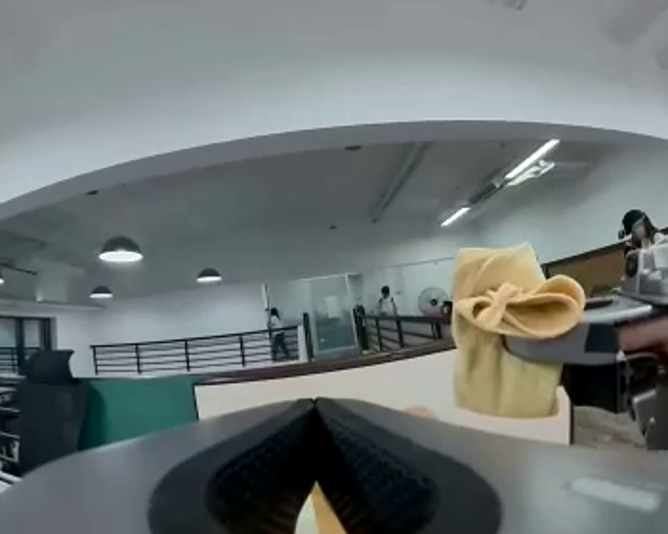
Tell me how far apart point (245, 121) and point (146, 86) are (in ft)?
2.319

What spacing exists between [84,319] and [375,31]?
747.8 cm

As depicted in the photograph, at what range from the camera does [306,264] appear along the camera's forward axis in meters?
5.229

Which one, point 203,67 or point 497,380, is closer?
point 497,380

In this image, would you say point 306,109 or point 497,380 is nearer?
point 497,380

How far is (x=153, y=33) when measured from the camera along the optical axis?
1364 mm

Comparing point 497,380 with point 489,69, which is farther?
point 489,69

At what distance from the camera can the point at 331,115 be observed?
140.9cm

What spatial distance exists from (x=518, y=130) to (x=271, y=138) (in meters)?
1.542

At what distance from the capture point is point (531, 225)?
4773 mm

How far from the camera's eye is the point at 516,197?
4995 mm

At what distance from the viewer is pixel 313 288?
17.890 ft

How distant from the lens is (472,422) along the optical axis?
1.131 metres

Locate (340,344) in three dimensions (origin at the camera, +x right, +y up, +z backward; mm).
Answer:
(133, -1490, -5423)

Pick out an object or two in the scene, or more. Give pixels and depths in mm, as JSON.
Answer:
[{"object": "cloth", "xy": [501, 327], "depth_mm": 195}]

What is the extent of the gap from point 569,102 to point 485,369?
2.455 metres

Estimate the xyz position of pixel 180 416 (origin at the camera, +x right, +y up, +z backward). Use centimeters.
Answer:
(-66.8, -66.1, -108.4)

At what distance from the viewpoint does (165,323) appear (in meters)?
5.498
